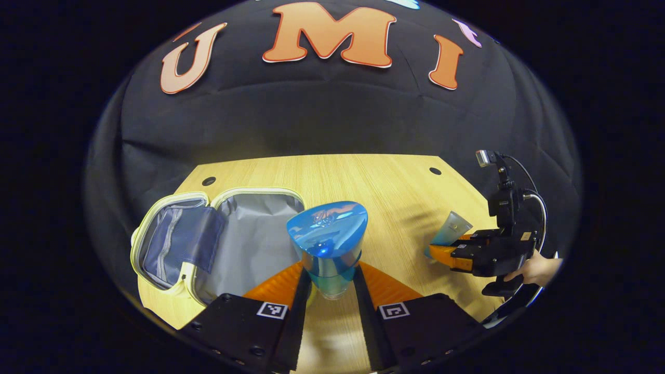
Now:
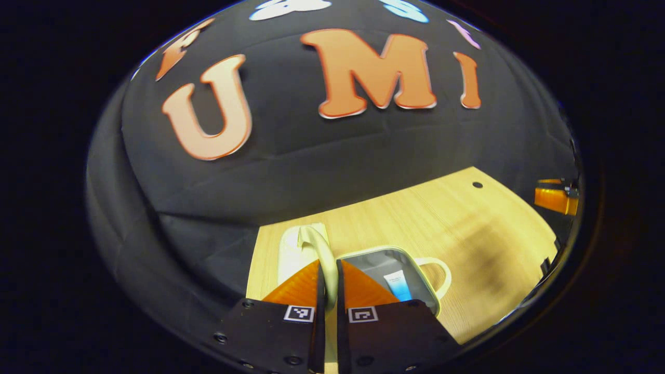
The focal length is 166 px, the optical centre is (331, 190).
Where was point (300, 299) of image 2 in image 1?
on the gripper
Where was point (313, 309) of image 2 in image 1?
on the gripper
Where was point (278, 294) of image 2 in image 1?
on the gripper
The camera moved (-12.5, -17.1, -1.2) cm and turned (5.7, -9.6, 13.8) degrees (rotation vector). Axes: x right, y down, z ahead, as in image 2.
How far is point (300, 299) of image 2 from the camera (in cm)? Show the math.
Match in image 1: it moves with the camera, so can't triangulate
Depth ≈ 7.7 cm
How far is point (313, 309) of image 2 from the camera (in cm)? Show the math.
Match in image 1: it moves with the camera, so can't triangulate
Depth ≈ 6.5 cm
